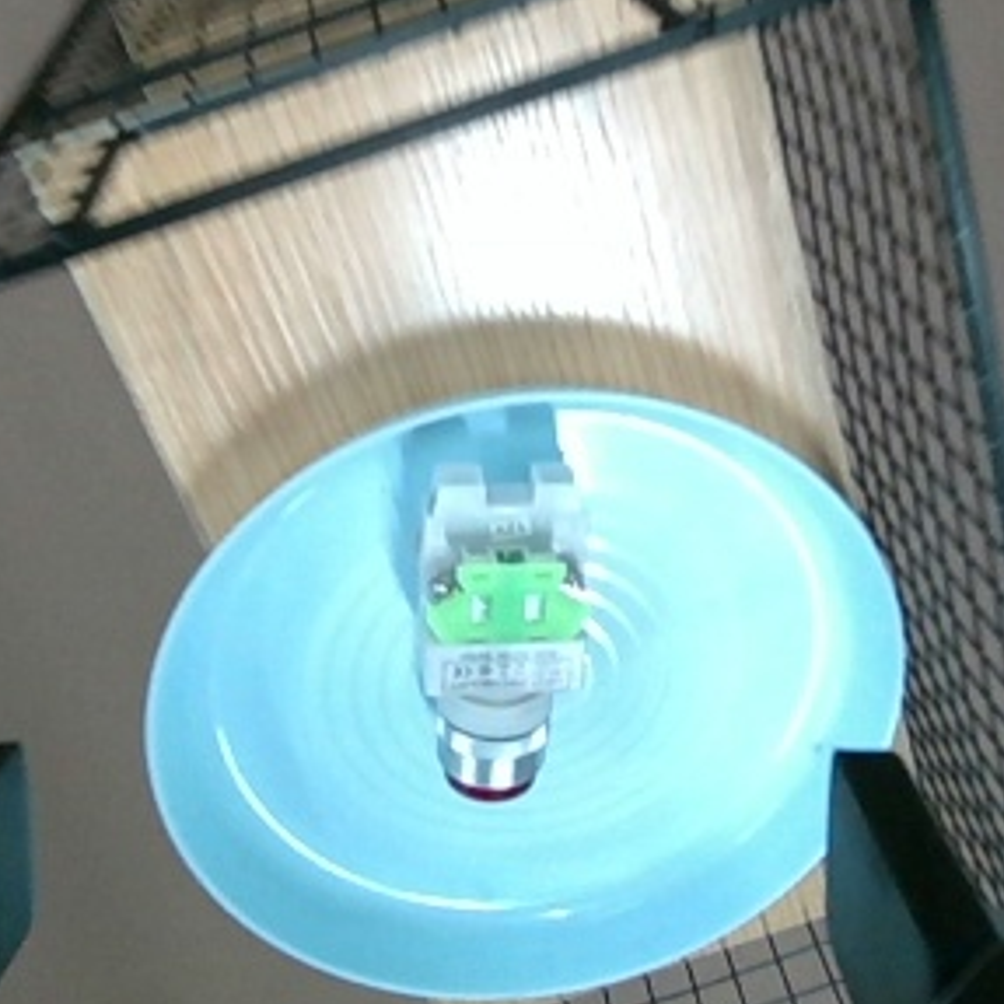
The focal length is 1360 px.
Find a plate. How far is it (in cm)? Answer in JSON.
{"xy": [750, 655], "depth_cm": 34.1}
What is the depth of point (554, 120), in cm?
28.8
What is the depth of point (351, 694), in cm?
33.5
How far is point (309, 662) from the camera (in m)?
0.33
